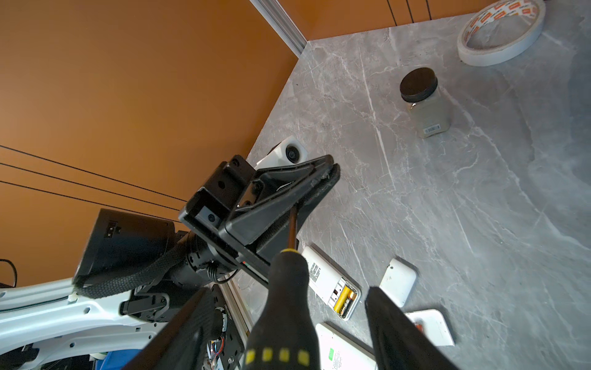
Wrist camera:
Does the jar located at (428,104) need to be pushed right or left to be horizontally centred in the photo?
Left
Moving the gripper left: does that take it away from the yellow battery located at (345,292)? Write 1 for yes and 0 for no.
1
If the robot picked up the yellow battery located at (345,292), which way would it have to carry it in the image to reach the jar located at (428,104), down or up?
Up
